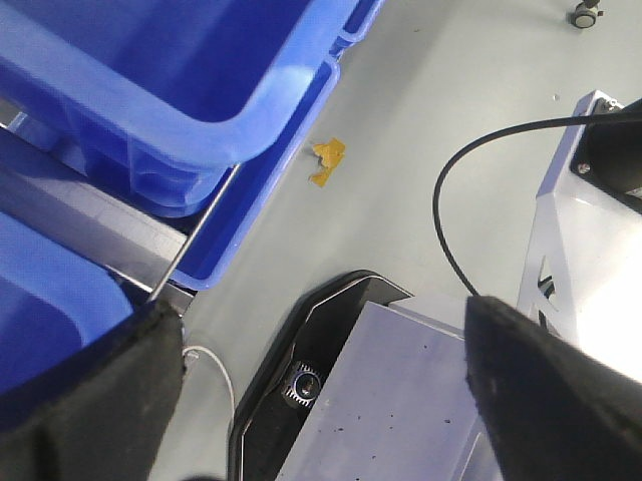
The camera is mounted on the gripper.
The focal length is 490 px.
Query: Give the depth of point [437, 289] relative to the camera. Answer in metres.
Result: The camera is 1.166 m from point [437, 289].
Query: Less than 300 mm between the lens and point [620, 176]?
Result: no
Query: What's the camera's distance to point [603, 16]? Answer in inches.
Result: Looks like 57.8 in.
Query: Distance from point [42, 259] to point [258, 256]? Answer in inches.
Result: Around 36.9 in, point to point.
